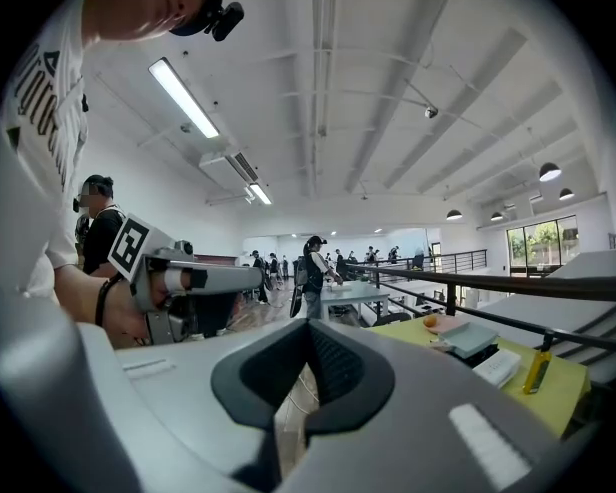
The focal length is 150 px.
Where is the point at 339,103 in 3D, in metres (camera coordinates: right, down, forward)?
(0.522, -2.368, 1.885)

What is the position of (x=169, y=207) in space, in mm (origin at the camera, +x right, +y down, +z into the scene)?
(-2818, -770, 2370)

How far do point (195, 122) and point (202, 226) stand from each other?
2.712 m

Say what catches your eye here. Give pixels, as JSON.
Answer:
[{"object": "pan", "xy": [473, 337]}]

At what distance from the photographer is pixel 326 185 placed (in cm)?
463.2

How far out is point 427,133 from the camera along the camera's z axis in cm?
236.6

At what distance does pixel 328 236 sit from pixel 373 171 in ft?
8.995

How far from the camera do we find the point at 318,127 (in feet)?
7.313

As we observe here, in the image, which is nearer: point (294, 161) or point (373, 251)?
point (294, 161)

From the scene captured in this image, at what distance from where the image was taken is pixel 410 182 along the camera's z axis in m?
4.453

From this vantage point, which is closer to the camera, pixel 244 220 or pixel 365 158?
pixel 365 158

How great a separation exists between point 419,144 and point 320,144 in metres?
2.589

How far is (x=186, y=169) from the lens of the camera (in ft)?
8.292

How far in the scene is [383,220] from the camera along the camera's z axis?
4.968 meters

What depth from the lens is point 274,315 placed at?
10.723 ft

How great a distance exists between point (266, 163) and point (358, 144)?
2183 millimetres

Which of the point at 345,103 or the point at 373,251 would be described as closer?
the point at 345,103

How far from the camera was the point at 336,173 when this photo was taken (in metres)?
4.020
